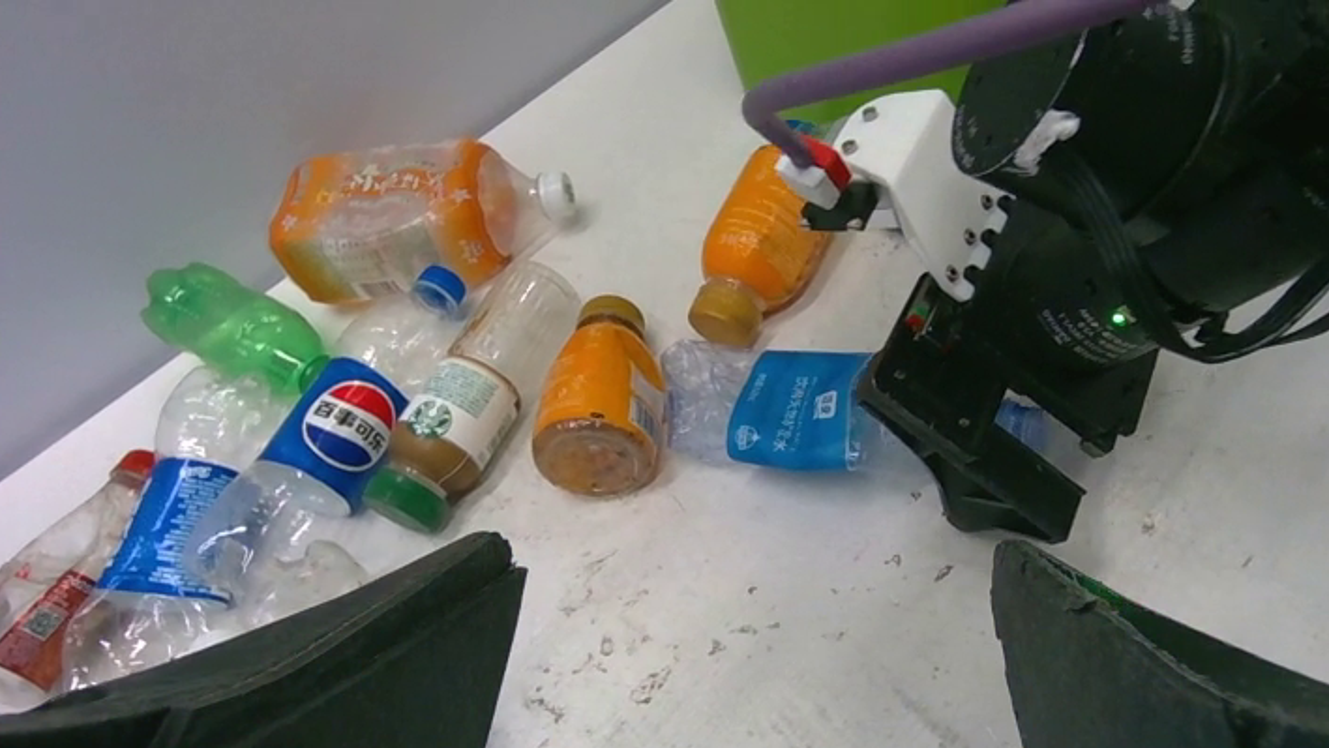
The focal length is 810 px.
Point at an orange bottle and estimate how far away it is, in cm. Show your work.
Pixel: (761, 248)
Endpoints: (712, 227), (807, 280)
Size in pixels = sqrt((807 - 712)**2 + (280 - 227)**2) = 109 px
Actual size ~ 6.2 cm
Depth = focal length * actual size / size in pixels = 810 * 6.2 / 109 = 46.1 cm
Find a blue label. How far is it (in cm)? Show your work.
Pixel: (188, 482)
Endpoints: (161, 595), (176, 458)
Size in pixels = sqrt((176 - 161)**2 + (595 - 458)**2) = 138 px
Actual size ~ 7.7 cm
Depth = focal length * actual size / size in pixels = 810 * 7.7 / 138 = 45.2 cm
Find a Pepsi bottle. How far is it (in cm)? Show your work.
Pixel: (304, 482)
Endpoints: (222, 590), (460, 281)
Size in pixels = sqrt((460 - 222)**2 + (590 - 281)**2) = 390 px
Actual size ~ 23.0 cm
Depth = focal length * actual size / size in pixels = 810 * 23.0 / 390 = 47.8 cm
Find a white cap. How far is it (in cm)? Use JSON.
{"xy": [557, 201], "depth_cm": 55.7}
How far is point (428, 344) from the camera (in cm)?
51.3
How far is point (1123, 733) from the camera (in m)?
0.092
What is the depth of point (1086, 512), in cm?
38.3
